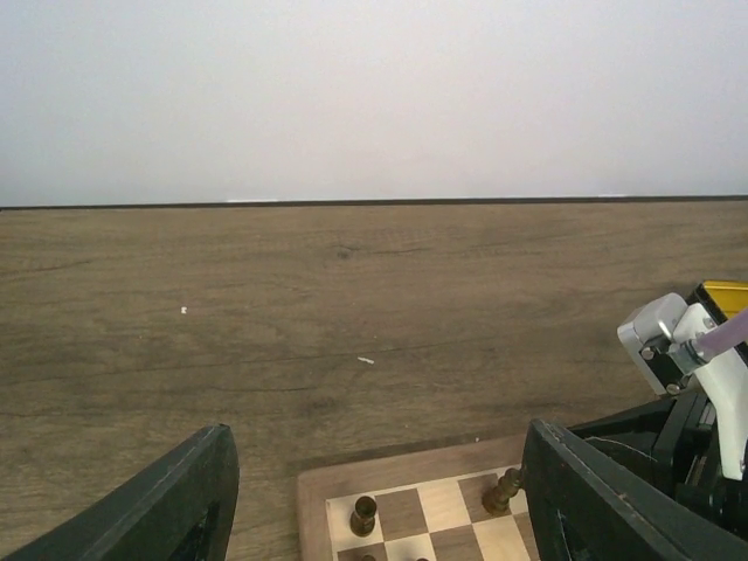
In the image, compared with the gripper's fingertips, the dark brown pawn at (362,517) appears lower.
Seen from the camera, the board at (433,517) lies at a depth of 0.308 meters.
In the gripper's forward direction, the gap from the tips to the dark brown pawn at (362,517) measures 0.119 meters.
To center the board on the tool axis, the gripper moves 0.036 meters to the right and 0.201 meters down.
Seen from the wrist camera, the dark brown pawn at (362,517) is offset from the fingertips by 0.010 meters to the left.
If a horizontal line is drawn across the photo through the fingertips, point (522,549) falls below it.
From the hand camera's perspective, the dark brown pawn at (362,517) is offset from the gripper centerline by 0.172 meters down.
